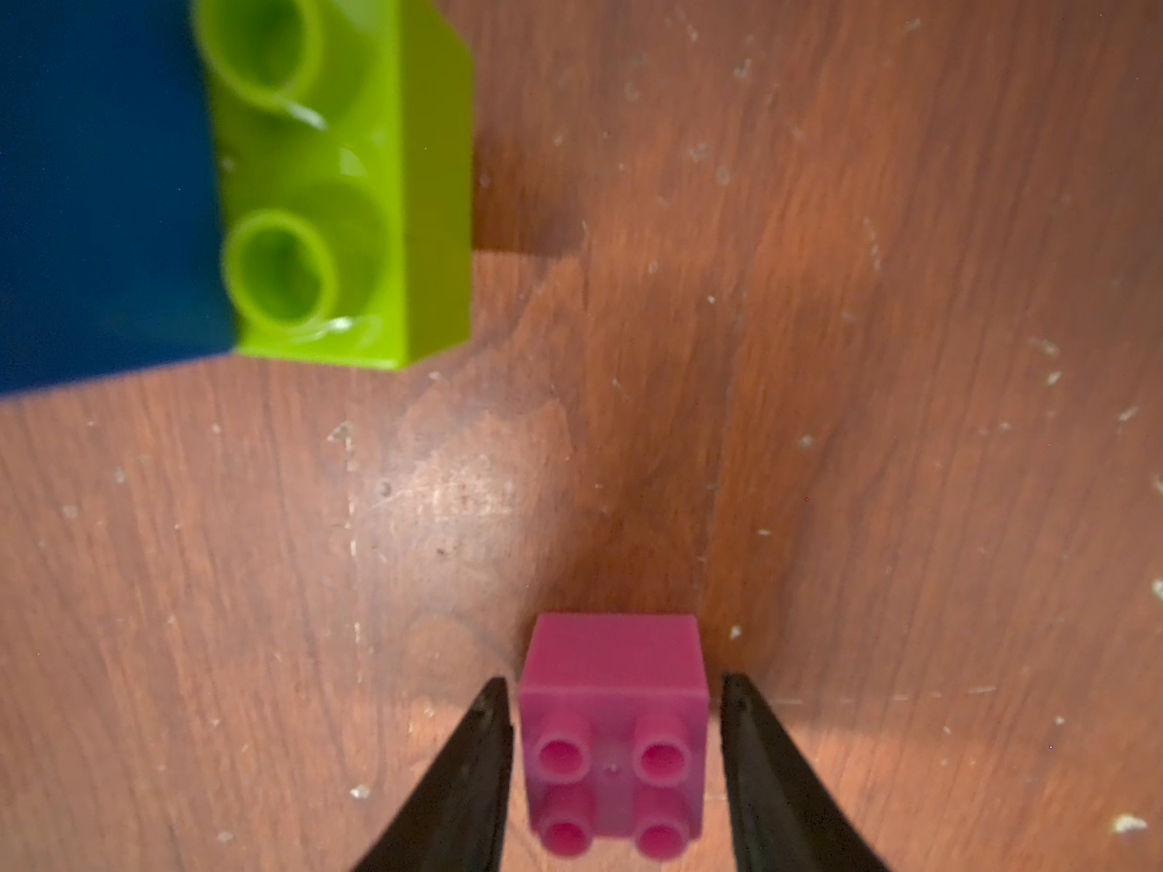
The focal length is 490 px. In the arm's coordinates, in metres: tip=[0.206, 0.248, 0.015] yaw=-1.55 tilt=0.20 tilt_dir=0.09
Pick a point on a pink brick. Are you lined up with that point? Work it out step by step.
Pink brick: pixel (611, 745)
Spot straight below the gripper: (625, 707)
Gap right in the picture: about -0.002 m
Gap up in the picture: about 0.003 m
Picture right, in the arm's axes = (cos(yaw), sin(yaw)) = (cos(-1.55), sin(-1.55)) = (0.021, -1.000)
Picture up, in the arm's axes = (-sin(yaw), cos(yaw)) = (1.000, 0.021)
Move = gap right * picture right + gap up * picture up = -0.002 * (0.021, -1.000) + 0.003 * (1.000, 0.021) = (0.003, 0.002) m
New position = tip + move = (0.206, 0.248) + (0.003, 0.002) = (0.209, 0.250) m
Length of the move = sqrt(0.003^2 + 0.002^2) = 0.004 m
Lined up (within 0.02 m)? 0.004 < 0.02, so yes
